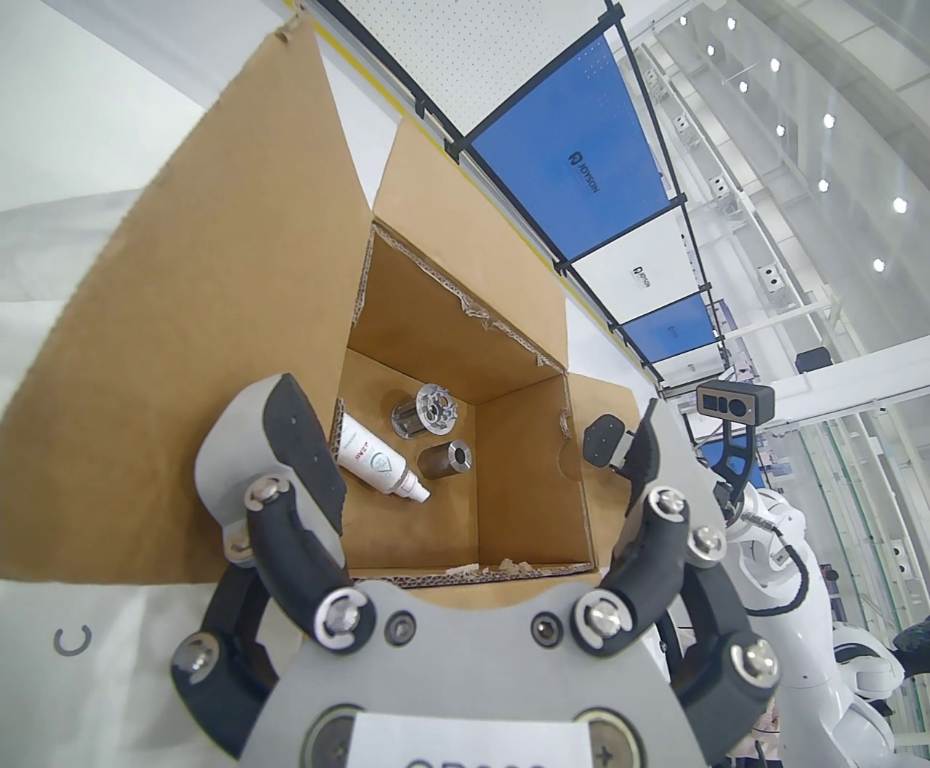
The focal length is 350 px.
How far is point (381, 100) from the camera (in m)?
1.766
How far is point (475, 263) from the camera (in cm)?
32.8
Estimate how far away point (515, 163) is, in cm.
235.8
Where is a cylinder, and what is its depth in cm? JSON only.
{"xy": [444, 460], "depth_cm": 38.1}
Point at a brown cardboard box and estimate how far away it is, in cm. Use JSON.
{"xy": [389, 289], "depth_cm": 29.8}
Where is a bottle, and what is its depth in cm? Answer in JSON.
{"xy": [366, 454], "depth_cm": 31.5}
